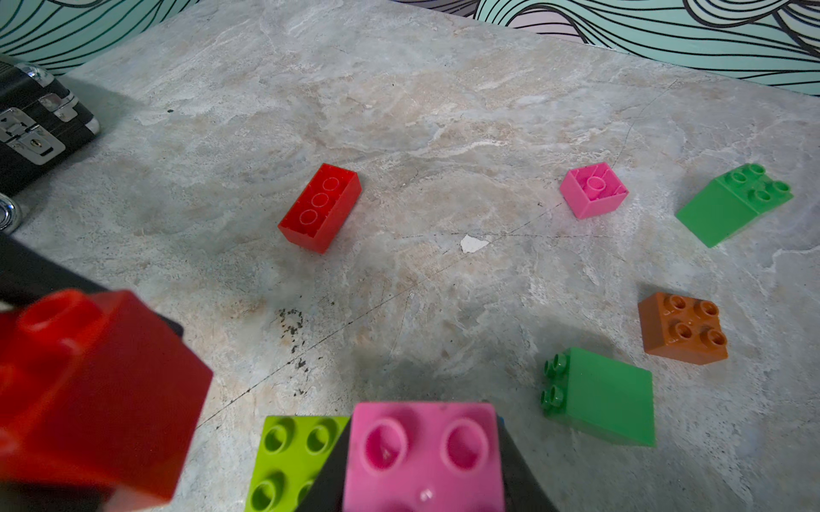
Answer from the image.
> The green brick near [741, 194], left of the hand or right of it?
right
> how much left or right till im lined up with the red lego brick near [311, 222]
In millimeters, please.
78 left
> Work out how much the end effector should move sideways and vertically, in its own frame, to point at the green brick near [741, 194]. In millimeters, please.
213 right and 35 up
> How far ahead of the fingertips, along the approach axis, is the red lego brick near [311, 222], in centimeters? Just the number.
13.2
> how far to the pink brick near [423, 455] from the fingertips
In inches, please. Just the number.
1.7
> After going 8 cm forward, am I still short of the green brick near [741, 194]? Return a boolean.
true
